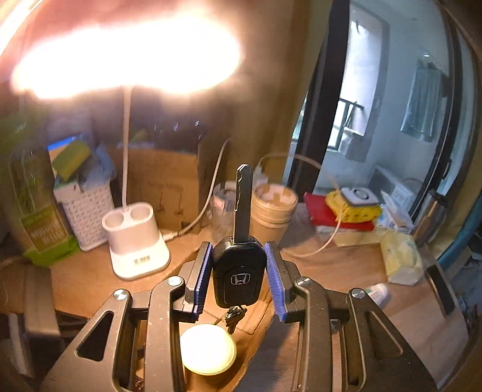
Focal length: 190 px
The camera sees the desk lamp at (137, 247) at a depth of 269 millimetres.
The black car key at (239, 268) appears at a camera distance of 102 millimetres.
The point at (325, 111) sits 421 millimetres from the camera.
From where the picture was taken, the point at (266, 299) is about 232 millimetres away.
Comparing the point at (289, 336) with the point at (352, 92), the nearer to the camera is the point at (289, 336).
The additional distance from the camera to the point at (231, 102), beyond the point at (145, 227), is 69 millimetres.
